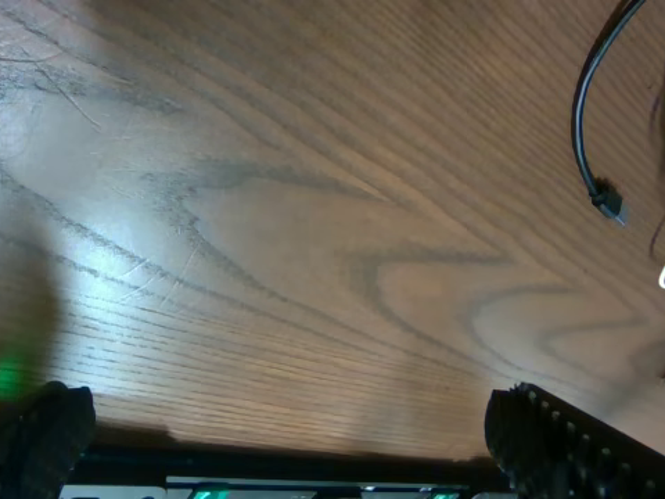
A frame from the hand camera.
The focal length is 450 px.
Which way, and how far, should the hand shift sideways to be centered on the black plug seen at 608,203? [centimeters]

Roughly 19.2 cm to the right for the black plug seen at 608,203.

How far ahead, along the approach direction, is the black plug seen at 608,203 from the gripper fingers? [centimeters]

18.6 cm forward.

